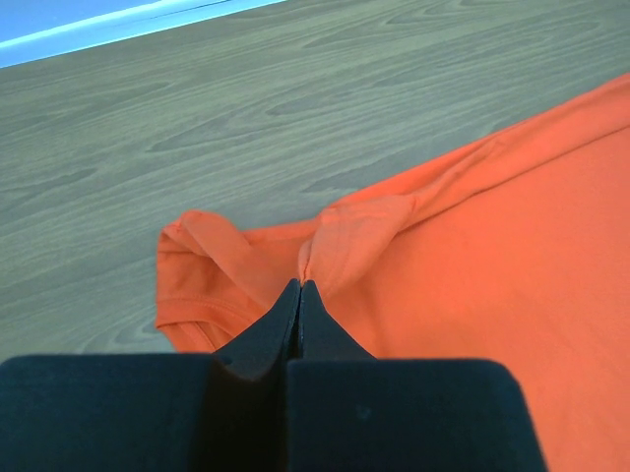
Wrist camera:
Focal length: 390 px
Is the gap between the camera and the point at x=580, y=186 smaller than 0.2 metres?
a. No
b. Yes

a.

From the camera's point of view, how much farther is the point at x=377, y=310 than the point at x=182, y=431?
a. 0.090 metres
b. 0.292 metres
c. 0.050 metres
d. 0.162 metres

b.

Which is closer to the camera if you compare the point at x=306, y=41 and the point at x=369, y=330?
a. the point at x=306, y=41
b. the point at x=369, y=330

b.

Tell me the distance from the camera to the point at x=40, y=284.
a. 1.160 metres
b. 0.328 metres
c. 2.182 metres
d. 0.616 metres

b.

Looking at this photo, what's the depth of the point at x=258, y=79?
a. 0.399 metres
b. 0.098 metres
c. 0.197 metres

a.

I want to know how far the point at x=580, y=186 is from the point at x=306, y=41.
a. 0.314 metres
b. 0.545 metres

a.

So how far is the point at x=377, y=310 from the point at x=182, y=431?
a. 0.302 metres
b. 0.645 metres
c. 1.381 metres

a.

